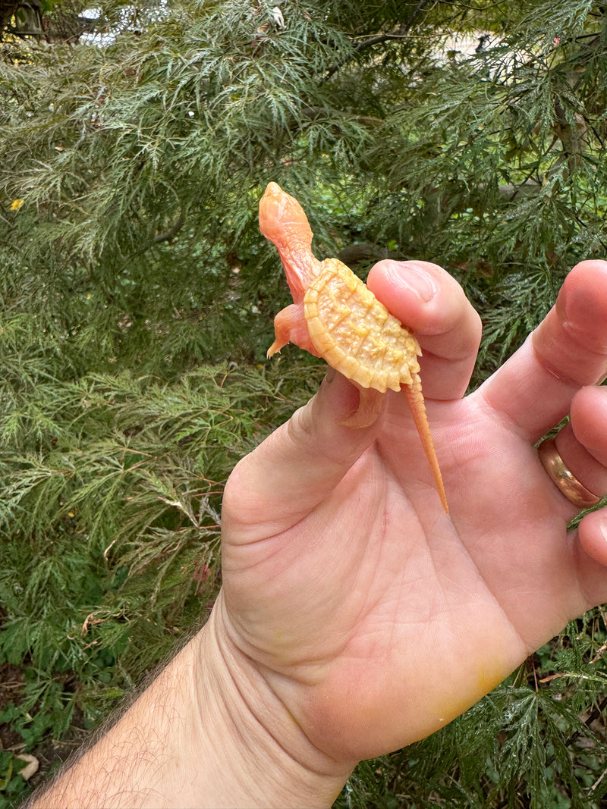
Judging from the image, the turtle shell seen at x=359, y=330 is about 2.8cm long.
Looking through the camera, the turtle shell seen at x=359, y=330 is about 17.1cm away.
